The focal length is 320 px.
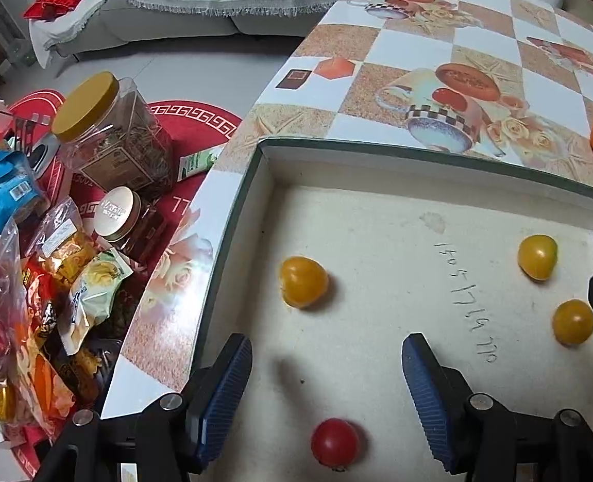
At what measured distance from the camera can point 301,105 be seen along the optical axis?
205mm

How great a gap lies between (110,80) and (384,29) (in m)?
0.317

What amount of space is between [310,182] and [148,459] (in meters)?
0.147

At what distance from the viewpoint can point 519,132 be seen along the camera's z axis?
0.561 ft

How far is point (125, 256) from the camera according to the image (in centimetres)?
35.4

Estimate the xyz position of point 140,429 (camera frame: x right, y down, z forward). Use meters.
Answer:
(-0.040, 0.046, 0.062)

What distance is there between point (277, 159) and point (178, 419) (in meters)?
0.125

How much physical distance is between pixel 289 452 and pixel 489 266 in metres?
0.131

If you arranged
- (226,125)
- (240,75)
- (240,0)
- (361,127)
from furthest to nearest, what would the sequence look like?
(240,75) > (240,0) > (226,125) > (361,127)

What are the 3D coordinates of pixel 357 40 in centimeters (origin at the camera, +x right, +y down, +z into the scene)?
(4.8, -17.4, 23.2)

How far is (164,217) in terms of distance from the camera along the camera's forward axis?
40.8 centimetres

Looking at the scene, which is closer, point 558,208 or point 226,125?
point 558,208

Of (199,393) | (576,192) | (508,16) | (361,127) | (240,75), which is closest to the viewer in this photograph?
(199,393)

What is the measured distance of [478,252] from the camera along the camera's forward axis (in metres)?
0.141

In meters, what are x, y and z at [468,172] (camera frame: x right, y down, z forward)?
(0.081, -0.034, 0.134)

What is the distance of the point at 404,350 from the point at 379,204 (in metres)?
0.078

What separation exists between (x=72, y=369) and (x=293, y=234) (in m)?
0.341

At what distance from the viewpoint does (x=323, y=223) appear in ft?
0.532

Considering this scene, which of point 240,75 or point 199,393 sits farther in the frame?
point 240,75

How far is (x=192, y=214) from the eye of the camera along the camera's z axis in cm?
18.4

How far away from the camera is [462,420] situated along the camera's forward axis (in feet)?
0.214

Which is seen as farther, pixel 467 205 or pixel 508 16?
pixel 508 16

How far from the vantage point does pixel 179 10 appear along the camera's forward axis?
880 mm
